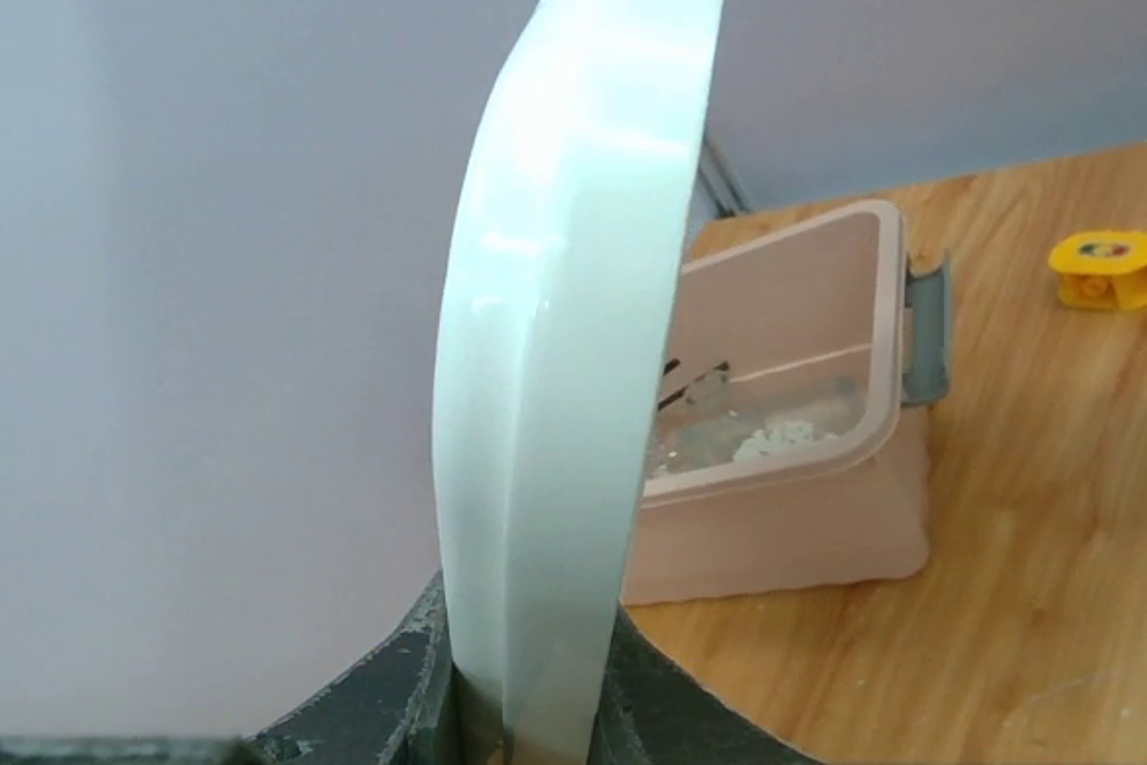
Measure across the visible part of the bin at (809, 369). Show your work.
Physical size: about 23.7 cm
Edges: (774, 588), (818, 218)
Size in the image = sqrt((818 - 774)^2 + (588 - 218)^2) = 373 px
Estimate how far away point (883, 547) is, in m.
0.484
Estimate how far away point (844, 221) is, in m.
0.532
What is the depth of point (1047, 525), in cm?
48.1
